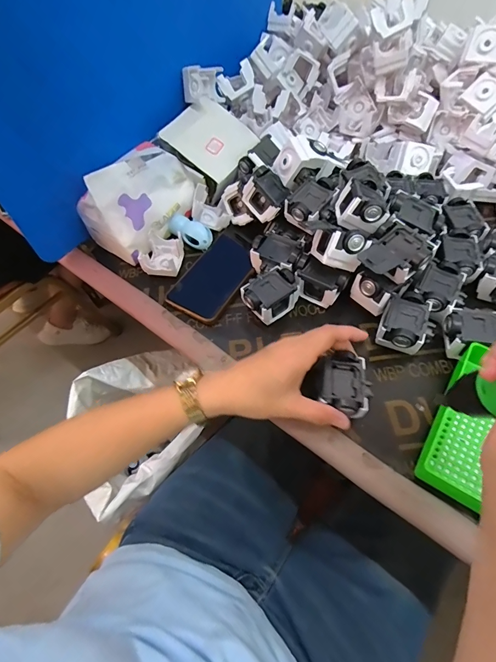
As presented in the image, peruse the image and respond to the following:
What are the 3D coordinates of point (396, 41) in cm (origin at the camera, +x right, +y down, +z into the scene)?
(21.5, -41.8, 50.6)

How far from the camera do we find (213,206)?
21.30 inches

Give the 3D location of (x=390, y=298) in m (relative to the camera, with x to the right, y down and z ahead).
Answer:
(0.160, -0.036, 0.391)

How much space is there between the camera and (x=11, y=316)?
123.0 cm

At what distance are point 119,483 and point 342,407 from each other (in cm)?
40.3

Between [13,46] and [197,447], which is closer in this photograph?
[13,46]

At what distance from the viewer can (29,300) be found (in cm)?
122.0

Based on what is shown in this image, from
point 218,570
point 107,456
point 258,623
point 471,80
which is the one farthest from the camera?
point 471,80

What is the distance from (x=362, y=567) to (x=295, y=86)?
2.351 ft

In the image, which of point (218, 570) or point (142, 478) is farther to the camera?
point (142, 478)

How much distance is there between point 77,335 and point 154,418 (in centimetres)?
104.3

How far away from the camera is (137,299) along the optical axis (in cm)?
45.1

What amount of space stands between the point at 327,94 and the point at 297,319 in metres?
0.416

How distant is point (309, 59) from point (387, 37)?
0.389ft

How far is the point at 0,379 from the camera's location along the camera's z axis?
3.928 feet

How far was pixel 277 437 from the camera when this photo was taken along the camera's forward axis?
52.3 centimetres

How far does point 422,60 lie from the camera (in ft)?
1.748

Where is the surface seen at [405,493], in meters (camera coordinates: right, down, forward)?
(0.141, 0.146, 0.314)

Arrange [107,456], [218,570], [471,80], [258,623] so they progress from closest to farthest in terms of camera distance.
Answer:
[107,456] < [258,623] < [218,570] < [471,80]

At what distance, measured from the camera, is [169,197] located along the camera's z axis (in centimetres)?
48.2

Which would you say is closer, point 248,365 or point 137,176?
point 248,365

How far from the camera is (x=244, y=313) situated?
0.435m

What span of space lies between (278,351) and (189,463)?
303 mm
